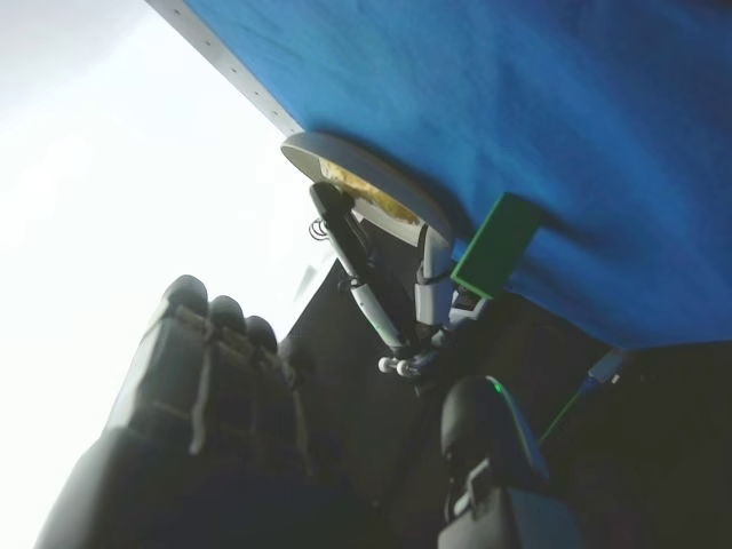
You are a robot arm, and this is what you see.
(1) Please determine whether the point at [523, 241] is closer to the camera than the point at [444, 214].
Solution: yes
(2) Quick check: how far is the point at [523, 241] from the point at [444, 214]?
Solution: 11.9 centimeters
